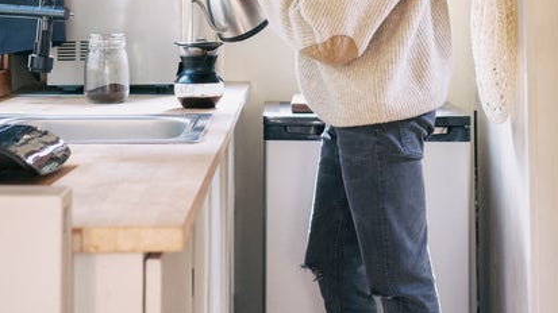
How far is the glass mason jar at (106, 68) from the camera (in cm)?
246.3
